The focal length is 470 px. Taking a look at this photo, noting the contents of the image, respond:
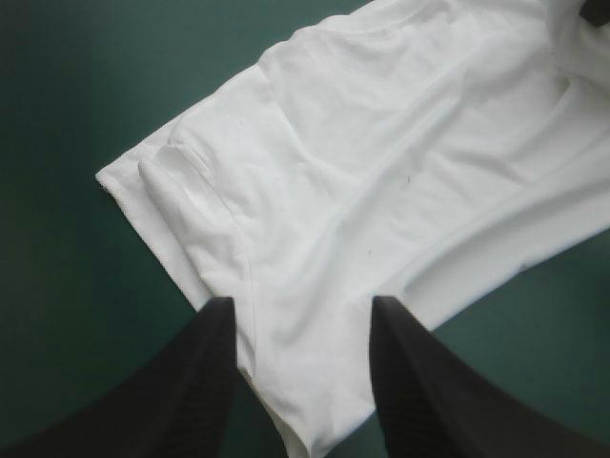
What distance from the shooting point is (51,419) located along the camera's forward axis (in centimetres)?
35.4

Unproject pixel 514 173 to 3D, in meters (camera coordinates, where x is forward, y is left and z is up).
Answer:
(0.424, -0.190, 0.029)

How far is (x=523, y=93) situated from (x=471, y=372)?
435mm

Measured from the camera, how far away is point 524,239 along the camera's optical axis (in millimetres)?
402

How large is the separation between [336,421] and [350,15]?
1.249 ft

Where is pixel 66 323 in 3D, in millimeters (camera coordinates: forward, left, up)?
(379, 187, -94)

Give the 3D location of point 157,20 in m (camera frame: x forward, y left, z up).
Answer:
(0.487, 0.147, 0.190)

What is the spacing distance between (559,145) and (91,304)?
0.429m

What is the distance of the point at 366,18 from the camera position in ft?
1.595

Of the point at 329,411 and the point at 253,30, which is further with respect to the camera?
the point at 253,30

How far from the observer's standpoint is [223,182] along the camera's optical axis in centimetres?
40.9

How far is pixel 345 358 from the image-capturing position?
35.5cm

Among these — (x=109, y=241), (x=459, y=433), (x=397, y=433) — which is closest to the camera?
(x=459, y=433)

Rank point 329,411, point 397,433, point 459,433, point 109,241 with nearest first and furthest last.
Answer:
point 459,433 → point 397,433 → point 329,411 → point 109,241

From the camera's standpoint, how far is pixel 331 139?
17.14 inches

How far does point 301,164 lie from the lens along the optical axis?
42.4 centimetres

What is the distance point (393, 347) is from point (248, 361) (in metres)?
0.259

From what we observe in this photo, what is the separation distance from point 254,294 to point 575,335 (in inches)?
9.97

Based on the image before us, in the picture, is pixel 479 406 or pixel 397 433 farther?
pixel 397 433

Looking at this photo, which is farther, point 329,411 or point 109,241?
point 109,241

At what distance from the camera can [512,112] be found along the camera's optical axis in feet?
1.463

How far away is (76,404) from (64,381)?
0.020 metres

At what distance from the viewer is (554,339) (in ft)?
1.225
